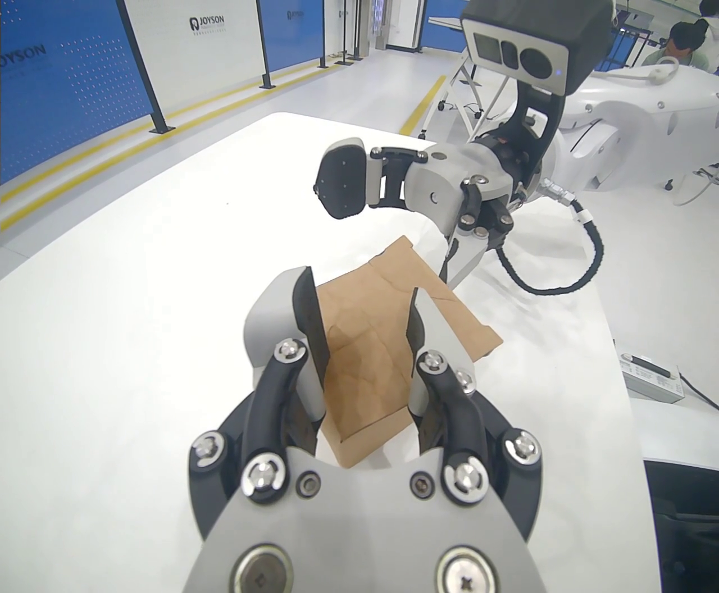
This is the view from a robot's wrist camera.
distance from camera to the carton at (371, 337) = 134mm
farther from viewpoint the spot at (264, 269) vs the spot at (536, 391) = the spot at (264, 269)
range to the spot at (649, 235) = 1582mm
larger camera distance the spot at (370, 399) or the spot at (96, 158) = the spot at (96, 158)
